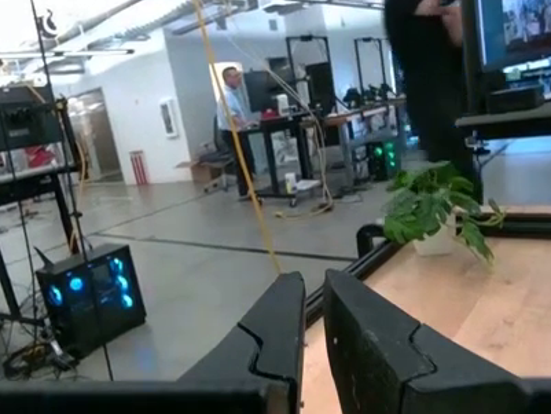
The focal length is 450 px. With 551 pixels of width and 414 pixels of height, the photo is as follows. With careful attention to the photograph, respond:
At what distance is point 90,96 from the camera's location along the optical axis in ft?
18.268

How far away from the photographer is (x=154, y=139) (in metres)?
5.784

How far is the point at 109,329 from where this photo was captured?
2378 mm

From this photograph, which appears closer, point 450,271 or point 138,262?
point 450,271

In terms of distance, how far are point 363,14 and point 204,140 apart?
8.326ft

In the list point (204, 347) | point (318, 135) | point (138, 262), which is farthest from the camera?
point (318, 135)

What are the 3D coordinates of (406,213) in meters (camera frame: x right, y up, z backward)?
(0.188, -0.010, -0.647)

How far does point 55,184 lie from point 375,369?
2.865 m

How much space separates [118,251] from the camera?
243.8 centimetres

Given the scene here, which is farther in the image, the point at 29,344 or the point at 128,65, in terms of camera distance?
the point at 128,65

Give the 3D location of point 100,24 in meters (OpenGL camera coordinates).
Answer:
(-2.085, 2.181, -5.224)

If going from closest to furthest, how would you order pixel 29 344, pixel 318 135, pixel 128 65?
pixel 29 344, pixel 318 135, pixel 128 65

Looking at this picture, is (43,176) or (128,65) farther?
(128,65)

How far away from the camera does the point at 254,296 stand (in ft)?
8.458

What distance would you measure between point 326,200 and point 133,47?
3.196 m

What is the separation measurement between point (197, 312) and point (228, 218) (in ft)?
6.640

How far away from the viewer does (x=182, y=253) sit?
140.58 inches

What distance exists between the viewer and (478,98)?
114.8 cm

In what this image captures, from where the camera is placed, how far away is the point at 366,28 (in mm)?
5428

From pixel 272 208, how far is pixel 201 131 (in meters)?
1.888

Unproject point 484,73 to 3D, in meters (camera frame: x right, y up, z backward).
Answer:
(0.527, 0.337, -1.125)

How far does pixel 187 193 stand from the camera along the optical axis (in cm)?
543.2

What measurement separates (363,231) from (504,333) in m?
0.345
